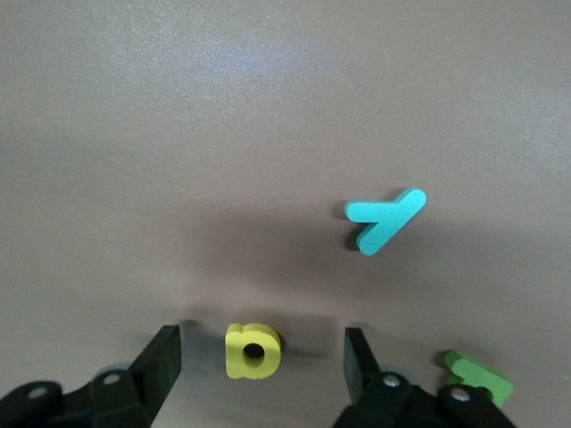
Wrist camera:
The depth of the surface at (x=500, y=403) is 0.16m.
The range from the camera to the surface at (x=361, y=342) is 0.14m.
The Euclidean distance from the surface at (x=33, y=185) to the surface at (x=407, y=127) measures 0.16m.
The segment joining the surface at (x=500, y=403) and the surface at (x=370, y=156) has a length of 0.13m.
The segment joining the surface at (x=361, y=342) and the surface at (x=438, y=63) has a length of 0.12m.
The estimated depth of the surface at (x=370, y=156) from the camera is 0.15m.
In this image, the depth of the surface at (x=356, y=94) is roughly 0.14m.
Seen from the camera, the surface at (x=438, y=63) lies at a depth of 0.14m.
